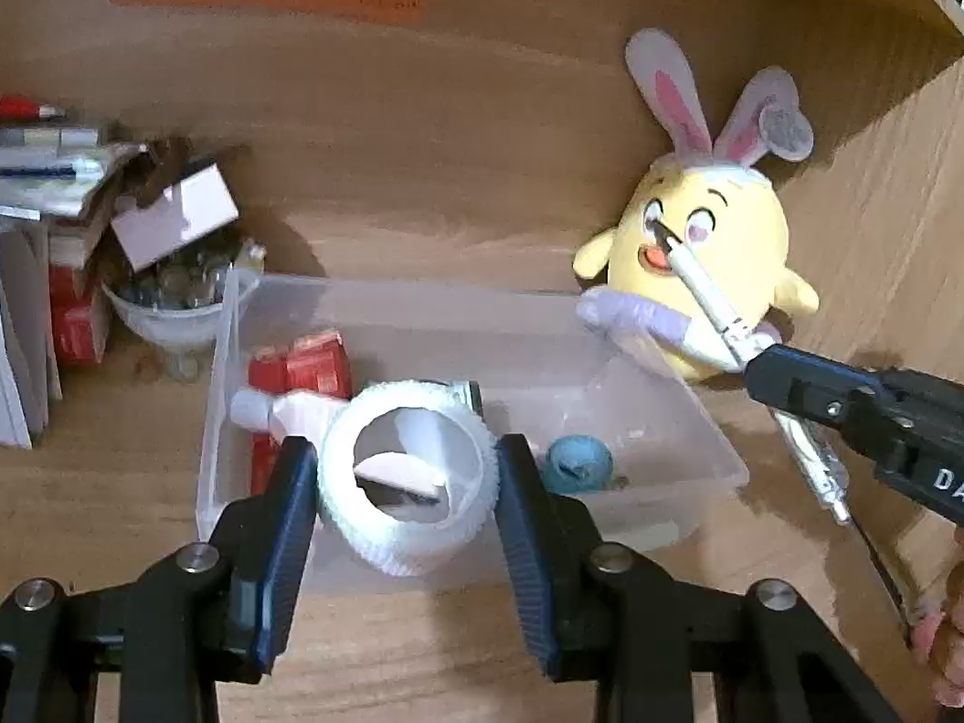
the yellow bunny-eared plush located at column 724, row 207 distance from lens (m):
0.355
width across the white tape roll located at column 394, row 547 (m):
0.037
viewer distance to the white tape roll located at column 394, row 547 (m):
0.100
